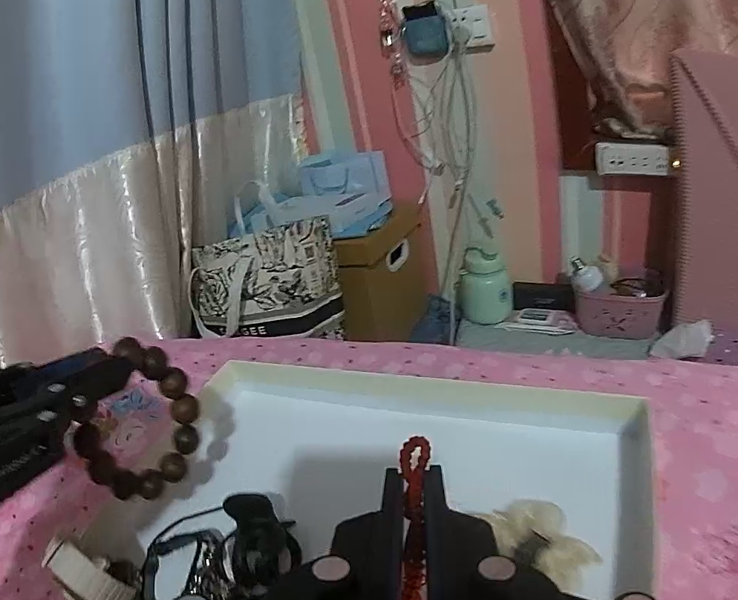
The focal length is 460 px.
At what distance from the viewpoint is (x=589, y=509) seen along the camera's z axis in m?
0.221

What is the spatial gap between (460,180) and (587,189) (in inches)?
10.56

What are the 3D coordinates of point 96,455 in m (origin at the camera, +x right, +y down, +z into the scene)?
(-0.144, 0.075, 0.198)

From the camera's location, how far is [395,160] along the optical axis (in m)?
0.987

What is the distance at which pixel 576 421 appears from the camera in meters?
0.271

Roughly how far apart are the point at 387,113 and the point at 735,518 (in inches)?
37.25

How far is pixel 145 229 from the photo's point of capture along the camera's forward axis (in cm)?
58.1

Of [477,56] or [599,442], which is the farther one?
[477,56]

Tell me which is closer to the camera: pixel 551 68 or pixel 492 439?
pixel 492 439

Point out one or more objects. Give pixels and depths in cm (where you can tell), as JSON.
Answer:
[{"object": "tray", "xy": [631, 437], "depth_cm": 24.8}, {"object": "pink basket", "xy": [619, 312], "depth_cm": 81.2}, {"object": "white round lid", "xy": [86, 572], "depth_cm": 17.6}, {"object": "dark clip", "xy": [253, 533], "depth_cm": 21.9}, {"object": "bracelet", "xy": [140, 422]}, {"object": "red cord charm", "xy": [414, 459]}]

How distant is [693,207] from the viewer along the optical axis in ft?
2.127

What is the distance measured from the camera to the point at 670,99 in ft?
2.292

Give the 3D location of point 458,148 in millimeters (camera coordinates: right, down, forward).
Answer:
(181, -322, 917)

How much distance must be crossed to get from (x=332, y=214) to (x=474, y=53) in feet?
1.420

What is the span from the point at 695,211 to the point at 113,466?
2.857ft

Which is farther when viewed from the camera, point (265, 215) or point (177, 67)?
point (265, 215)

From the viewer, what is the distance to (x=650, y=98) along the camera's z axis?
71.6cm

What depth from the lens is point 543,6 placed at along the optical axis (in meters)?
0.700
